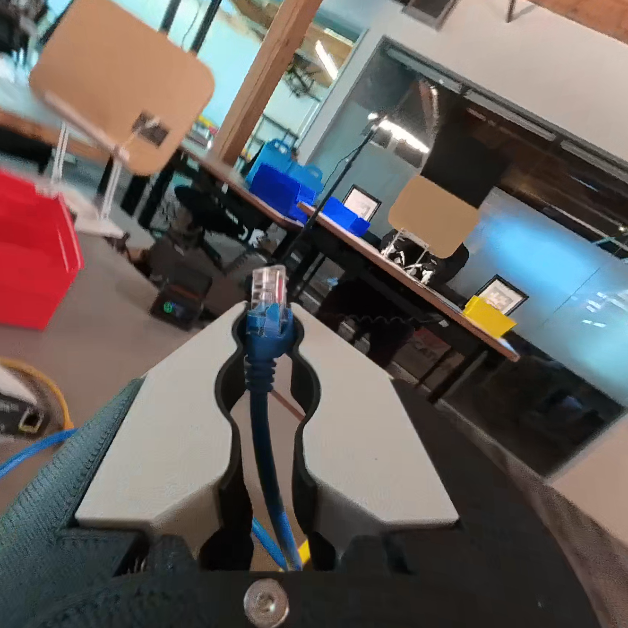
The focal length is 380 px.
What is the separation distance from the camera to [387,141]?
5.831 feet

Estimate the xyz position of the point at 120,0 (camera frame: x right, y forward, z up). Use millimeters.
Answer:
(-2287, 4415, 3606)

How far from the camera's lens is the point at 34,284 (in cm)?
37.7

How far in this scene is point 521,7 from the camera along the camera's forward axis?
3.554 m

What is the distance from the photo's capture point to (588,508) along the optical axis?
3.643 meters

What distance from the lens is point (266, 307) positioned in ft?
0.392

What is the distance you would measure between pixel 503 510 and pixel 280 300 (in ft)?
0.262

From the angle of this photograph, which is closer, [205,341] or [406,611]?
[406,611]

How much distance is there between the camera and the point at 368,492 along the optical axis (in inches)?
2.67

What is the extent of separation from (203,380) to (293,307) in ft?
0.149

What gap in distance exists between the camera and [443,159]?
165.1cm

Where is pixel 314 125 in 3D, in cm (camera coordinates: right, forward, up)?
(-4.7, 416.8, 195.6)

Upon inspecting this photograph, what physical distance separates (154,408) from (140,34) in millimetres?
881

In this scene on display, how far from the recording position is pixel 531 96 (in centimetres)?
357.9

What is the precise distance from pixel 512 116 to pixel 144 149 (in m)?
3.889

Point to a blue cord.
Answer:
(265, 426)
